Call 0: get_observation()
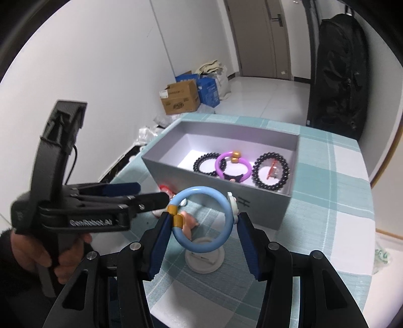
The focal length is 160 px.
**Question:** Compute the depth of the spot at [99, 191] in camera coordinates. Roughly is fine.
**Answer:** 169 mm

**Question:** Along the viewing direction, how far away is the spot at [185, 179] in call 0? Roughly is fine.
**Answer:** 169 mm

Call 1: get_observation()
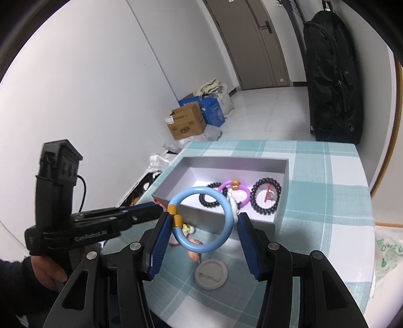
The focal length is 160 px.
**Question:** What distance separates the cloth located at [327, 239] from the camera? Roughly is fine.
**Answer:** 134 mm

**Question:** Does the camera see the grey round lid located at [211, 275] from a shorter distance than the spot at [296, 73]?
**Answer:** yes

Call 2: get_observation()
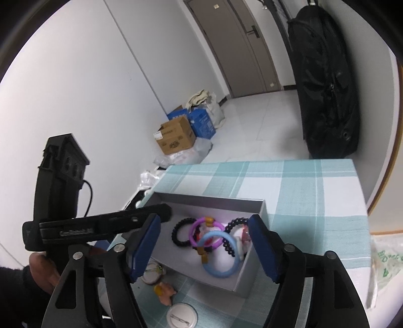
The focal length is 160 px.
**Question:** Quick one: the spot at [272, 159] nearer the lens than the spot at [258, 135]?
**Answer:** yes

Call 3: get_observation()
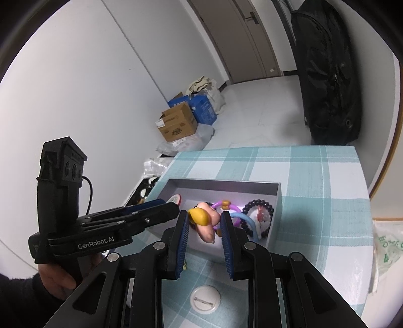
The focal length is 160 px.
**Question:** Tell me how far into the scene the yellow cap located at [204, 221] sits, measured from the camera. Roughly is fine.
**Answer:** 112 mm

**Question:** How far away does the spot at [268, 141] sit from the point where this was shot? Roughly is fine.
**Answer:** 957 mm

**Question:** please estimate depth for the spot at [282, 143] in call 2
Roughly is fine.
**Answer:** 995 mm

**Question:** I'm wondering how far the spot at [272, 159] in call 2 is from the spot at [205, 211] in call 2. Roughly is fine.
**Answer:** 836 mm

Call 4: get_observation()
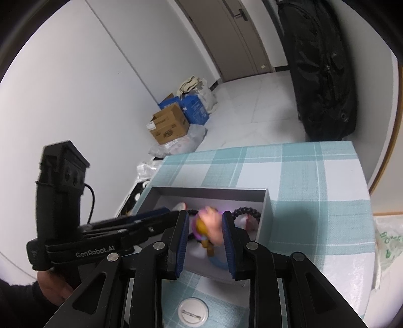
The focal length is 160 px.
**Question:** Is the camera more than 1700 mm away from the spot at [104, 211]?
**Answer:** no

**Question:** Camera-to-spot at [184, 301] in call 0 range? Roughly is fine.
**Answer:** 117 mm

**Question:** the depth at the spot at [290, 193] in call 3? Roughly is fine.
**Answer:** 212 mm

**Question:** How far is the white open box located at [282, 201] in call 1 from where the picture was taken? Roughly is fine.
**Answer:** 151 mm

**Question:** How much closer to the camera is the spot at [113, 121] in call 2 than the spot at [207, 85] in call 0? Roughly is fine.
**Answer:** 257 mm

